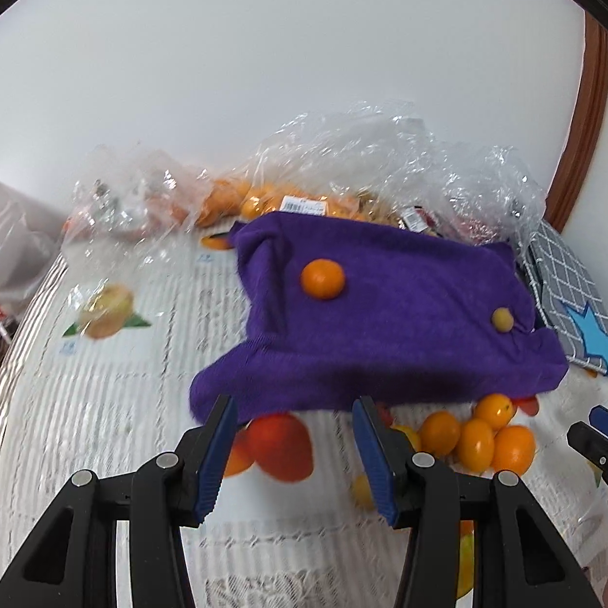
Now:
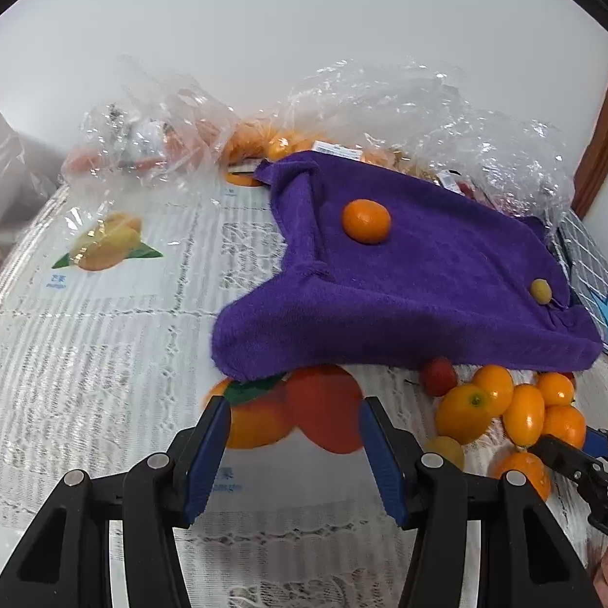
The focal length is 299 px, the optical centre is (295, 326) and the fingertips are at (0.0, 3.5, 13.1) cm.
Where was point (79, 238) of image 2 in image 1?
[82, 311]
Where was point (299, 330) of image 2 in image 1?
[255, 388]
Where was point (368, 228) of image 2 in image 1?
[323, 287]
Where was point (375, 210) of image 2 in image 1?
[329, 269]
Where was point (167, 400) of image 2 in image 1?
[159, 444]
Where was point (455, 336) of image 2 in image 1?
[402, 380]
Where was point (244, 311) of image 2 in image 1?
[211, 378]
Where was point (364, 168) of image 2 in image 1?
[326, 222]
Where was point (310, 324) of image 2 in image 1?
[264, 384]
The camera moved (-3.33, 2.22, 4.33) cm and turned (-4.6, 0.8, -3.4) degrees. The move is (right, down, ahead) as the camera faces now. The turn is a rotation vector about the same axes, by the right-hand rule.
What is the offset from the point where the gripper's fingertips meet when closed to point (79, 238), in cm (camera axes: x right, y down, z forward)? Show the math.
Match in image 1: (82, 311)
Lens distortion: too large to triangulate
Depth ≈ 16.9 cm
Right of the camera ≈ -15.7 cm
Down from the camera ≈ -6.4 cm
Offset = (right, down, depth) - fingertips = (-15.7, -6.4, 16.9) - (0.0, 3.5, 13.1) = (-15.7, -9.9, 3.8) cm
Between the fingers? no
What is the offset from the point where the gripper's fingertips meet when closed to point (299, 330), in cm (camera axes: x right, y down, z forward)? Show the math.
Match in image 1: (255, 388)
Lens distortion: small
Corrected for the turn = (255, 388) rotated by (4.6, -0.8, 3.4) degrees = (248, 361)
Parallax in x = 248 - 299 = -51 px
Pixels from centre = 248 - 295 = -47 px
Depth = (focal length × move right - pixels from centre × move ahead) / parallax = (299 × (-3.33) - (-47) × 4.33) / (-51) = (-995.67 - (-203.51)) / (-51) = -792.16 / (-51) = 15.5 cm
Right of the camera = (x - centre x) × depth / focal length = (299 - 295) × 15.5 / 299 = 0.2 cm
Down from the camera = (y - centre y) × depth / focal length = (330 - 326) × 15.5 / 299 = 0.2 cm
Offset = (right, down, depth) - fingertips = (0.2, 0.2, 15.5) - (0.0, 3.5, 13.1) = (0.2, -3.3, 2.4) cm
Between the fingers? no
